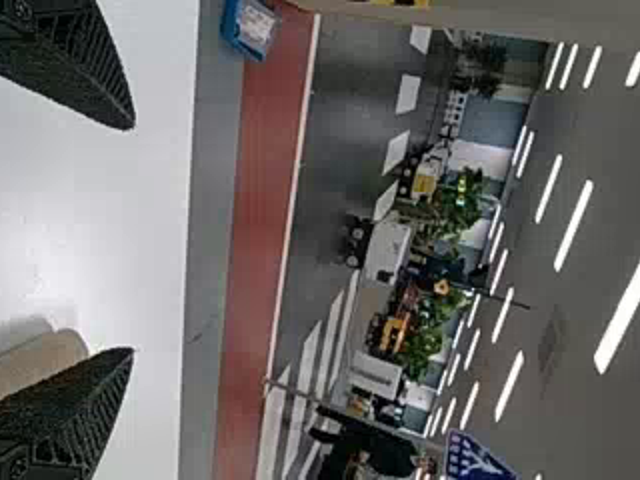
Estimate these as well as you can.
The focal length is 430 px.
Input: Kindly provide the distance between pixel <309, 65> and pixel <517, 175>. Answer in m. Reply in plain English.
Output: Estimated: 11.17 m.
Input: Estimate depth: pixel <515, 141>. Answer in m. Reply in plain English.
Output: That's 14.12 m.
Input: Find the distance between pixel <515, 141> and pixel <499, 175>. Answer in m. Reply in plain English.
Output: I'd say 1.17 m.
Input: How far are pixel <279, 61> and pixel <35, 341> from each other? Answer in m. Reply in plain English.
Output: Somewhere around 2.35 m.
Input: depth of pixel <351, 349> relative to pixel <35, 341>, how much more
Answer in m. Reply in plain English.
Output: Pixel <351, 349> sits 7.84 m further back.
